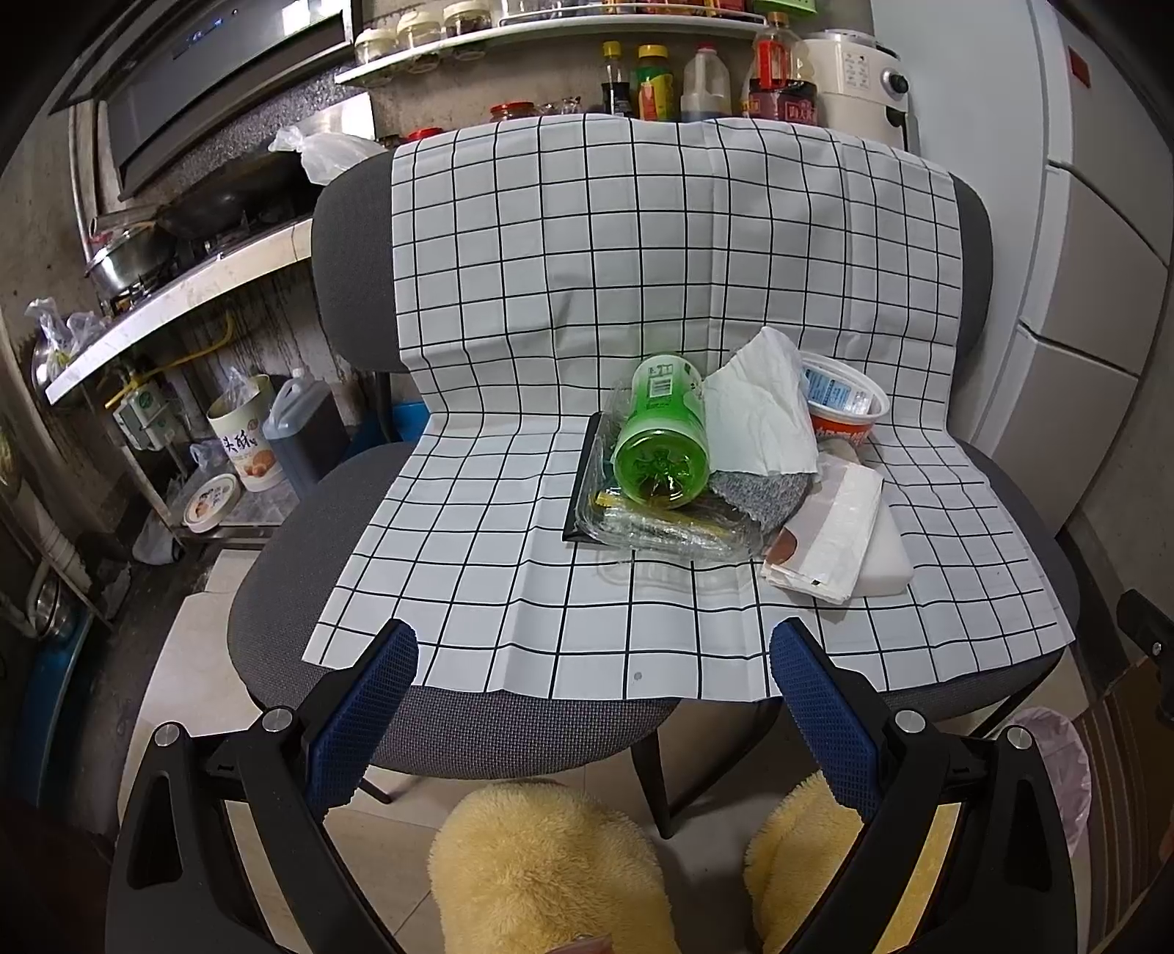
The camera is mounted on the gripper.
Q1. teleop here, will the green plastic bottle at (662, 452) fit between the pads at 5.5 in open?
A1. yes

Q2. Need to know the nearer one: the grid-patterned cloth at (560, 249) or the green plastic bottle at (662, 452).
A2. the green plastic bottle

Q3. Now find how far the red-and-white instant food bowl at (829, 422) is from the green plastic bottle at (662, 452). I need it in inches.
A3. around 7.5 in

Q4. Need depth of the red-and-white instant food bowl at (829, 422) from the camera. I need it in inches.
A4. around 14.7 in

